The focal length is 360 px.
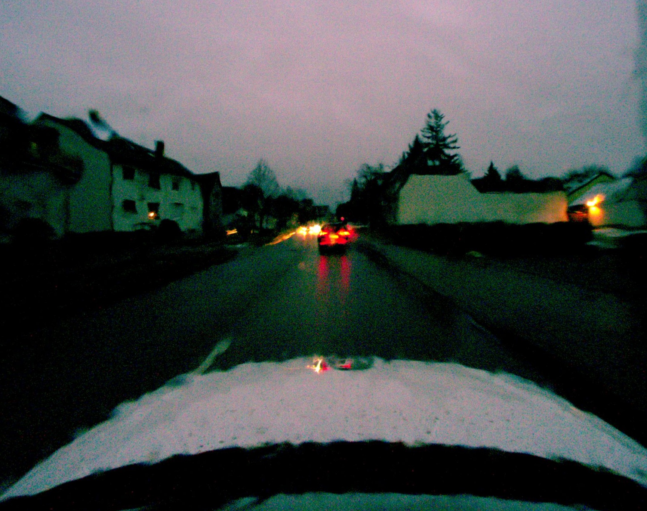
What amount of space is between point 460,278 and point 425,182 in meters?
34.0

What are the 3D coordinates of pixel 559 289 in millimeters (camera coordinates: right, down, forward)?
(4650, 662, 7021)

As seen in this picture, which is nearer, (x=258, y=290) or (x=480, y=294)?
(x=480, y=294)

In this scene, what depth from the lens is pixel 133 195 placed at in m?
31.7

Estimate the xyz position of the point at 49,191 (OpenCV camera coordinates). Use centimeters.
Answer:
(-1383, -326, 1882)

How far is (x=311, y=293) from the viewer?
828 centimetres

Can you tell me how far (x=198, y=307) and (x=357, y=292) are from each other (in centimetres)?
337

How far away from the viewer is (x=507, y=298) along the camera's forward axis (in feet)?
22.0

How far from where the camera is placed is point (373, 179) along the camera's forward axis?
172 ft

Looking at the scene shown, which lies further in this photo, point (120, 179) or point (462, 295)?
point (120, 179)

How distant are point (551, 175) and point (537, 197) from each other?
3.61m

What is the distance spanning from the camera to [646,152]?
16.7ft

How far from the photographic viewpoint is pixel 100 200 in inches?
1131

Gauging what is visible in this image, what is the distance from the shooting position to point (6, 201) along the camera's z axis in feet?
54.5

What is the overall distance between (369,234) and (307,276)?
105ft

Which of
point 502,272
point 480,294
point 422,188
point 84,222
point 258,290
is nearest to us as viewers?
point 480,294

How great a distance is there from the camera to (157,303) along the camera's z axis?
7.85 meters

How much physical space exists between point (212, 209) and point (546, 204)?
41.5 metres

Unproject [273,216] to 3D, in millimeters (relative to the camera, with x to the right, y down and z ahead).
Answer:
(-10181, -8039, 74752)

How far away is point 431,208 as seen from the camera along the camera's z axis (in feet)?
135

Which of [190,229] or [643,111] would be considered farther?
[190,229]

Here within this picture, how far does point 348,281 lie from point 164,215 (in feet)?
103

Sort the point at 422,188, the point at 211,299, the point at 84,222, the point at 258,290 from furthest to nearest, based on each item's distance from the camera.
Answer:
the point at 422,188 > the point at 84,222 > the point at 258,290 > the point at 211,299
